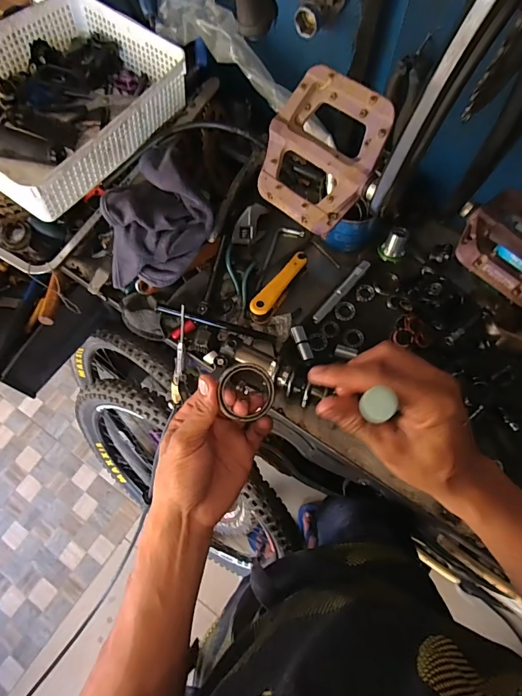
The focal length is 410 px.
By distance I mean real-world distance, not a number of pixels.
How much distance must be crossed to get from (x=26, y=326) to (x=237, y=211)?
501 mm

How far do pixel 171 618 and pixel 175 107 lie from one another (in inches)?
26.42

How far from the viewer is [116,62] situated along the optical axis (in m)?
0.677

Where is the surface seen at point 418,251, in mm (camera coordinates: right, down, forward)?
(252, -154, 653)

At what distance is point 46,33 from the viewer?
0.643 m

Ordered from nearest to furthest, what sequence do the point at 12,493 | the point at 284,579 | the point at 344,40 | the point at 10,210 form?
1. the point at 284,579
2. the point at 344,40
3. the point at 10,210
4. the point at 12,493

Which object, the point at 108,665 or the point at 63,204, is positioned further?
the point at 63,204

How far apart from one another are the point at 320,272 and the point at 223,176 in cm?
22.2

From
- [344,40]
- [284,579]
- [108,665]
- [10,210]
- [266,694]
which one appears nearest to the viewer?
[266,694]

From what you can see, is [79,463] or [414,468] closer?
[414,468]

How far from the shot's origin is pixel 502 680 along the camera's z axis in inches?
11.14

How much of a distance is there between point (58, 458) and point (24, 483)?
5.18 inches

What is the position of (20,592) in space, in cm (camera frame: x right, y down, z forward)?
(-74.7, 75.9, 126.9)

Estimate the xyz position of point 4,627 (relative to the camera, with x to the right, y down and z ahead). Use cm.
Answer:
(-77.7, 84.5, 123.6)

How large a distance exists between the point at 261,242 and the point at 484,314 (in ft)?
1.182

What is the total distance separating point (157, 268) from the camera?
0.587m

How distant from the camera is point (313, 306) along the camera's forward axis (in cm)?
63.7

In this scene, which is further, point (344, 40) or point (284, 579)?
point (344, 40)

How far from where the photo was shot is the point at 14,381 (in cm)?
77.8

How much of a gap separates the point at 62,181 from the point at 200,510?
448 mm

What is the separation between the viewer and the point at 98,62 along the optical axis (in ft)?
2.099

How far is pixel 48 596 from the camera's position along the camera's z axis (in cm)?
126.8

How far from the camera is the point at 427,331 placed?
1.999 ft
